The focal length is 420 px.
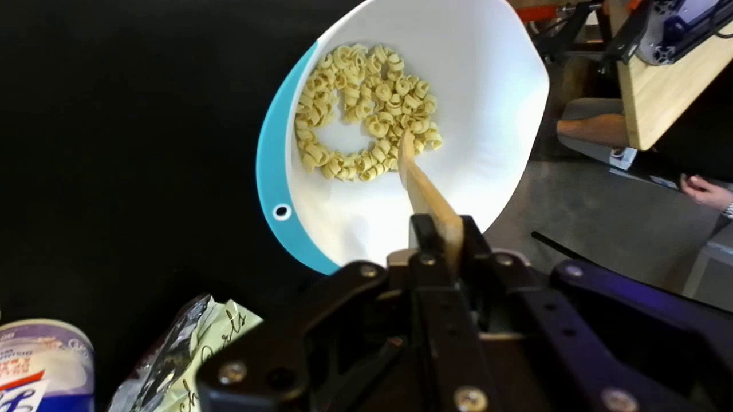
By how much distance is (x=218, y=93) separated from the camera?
1.423 ft

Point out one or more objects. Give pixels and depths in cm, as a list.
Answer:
- pasta (401, 103): 51.7 cm
- spatula handle (435, 203): 17.2 cm

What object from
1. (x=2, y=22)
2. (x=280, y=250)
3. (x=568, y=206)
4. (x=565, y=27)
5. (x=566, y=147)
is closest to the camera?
(x=2, y=22)

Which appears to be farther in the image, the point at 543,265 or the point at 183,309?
the point at 543,265

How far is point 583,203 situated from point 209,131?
2.27 metres

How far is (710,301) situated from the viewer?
326.7 centimetres

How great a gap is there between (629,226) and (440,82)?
2.64 meters

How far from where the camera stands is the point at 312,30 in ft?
1.51

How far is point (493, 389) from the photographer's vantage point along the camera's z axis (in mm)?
71

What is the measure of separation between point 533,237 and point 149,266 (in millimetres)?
2002

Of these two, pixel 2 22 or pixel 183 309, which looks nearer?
pixel 2 22

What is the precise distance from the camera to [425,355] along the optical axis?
84mm

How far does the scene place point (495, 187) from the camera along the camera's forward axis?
19.17 inches

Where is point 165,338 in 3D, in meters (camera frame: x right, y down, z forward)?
(-0.227, 0.147, 0.468)

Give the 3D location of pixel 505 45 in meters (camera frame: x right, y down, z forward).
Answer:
(0.140, -0.165, 0.429)

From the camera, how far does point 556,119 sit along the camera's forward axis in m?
1.93

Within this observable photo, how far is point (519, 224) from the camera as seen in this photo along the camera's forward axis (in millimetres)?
2044

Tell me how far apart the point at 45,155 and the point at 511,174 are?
46.5cm
